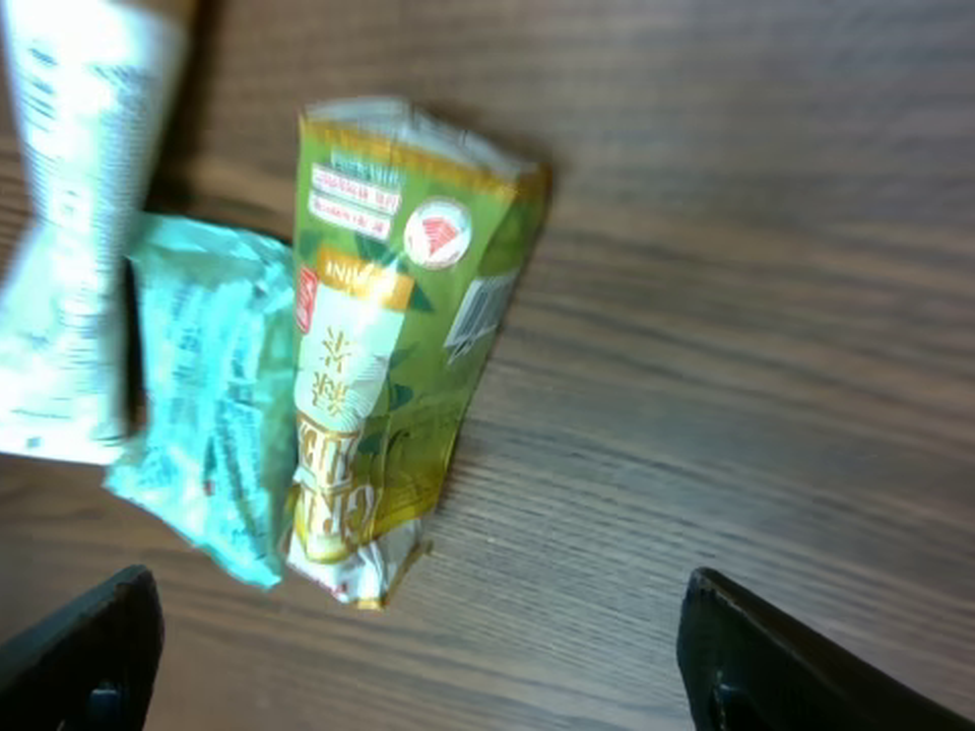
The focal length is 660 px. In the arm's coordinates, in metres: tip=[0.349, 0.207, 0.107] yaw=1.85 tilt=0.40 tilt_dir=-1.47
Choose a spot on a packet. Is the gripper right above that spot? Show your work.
Packet: pixel (419, 204)
Where the gripper would land: (566, 356)
Offset right in the picture ≈ -0.027 m
Offset up in the picture ≈ 0.048 m
Picture right, in the arm's axes = (cos(yaw), sin(yaw)) = (cos(1.85), sin(1.85)) = (-0.276, 0.961)
Picture up, in the arm's axes = (-sin(yaw), cos(yaw)) = (-0.961, -0.276)
Move = offset right * picture right + offset up * picture up = -0.027 * (-0.276, 0.961) + 0.048 * (-0.961, -0.276) = (-0.039, -0.039) m
Goal = tip + move = (0.349, 0.207) + (-0.039, -0.039) = (0.310, 0.168) m
Length of the move = sqrt((-0.039)^2 + (-0.039)^2) = 0.055 m
Lined up (within 0.02 m)? 0.055 >= 0.02, so no
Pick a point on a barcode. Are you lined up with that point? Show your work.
Barcode: pixel (488, 295)
Where the gripper would land: (566, 356)
Offset right in the picture ≈ -0.015 m
Offset up in the picture ≈ 0.024 m
Picture right, in the arm's axes = (cos(yaw), sin(yaw)) = (cos(1.85), sin(1.85)) = (-0.276, 0.961)
Picture up, in the arm's axes = (-sin(yaw), cos(yaw)) = (-0.961, -0.276)
Move = offset right * picture right + offset up * picture up = -0.015 * (-0.276, 0.961) + 0.024 * (-0.961, -0.276) = (-0.019, -0.021) m
Goal = tip + move = (0.349, 0.207) + (-0.019, -0.021) = (0.330, 0.186) m
Length of the move = sqrt((-0.019)^2 + (-0.021)^2) = 0.028 m
Lined up (within 0.02 m)? 0.028 >= 0.02, so no
